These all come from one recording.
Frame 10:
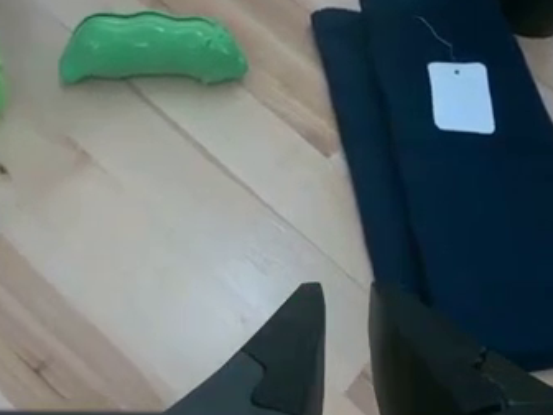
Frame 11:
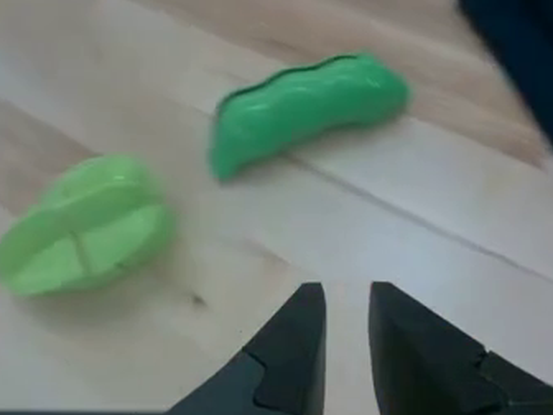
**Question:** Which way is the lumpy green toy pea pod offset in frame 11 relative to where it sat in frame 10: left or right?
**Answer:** right

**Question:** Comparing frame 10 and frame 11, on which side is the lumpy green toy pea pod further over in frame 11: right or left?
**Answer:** right

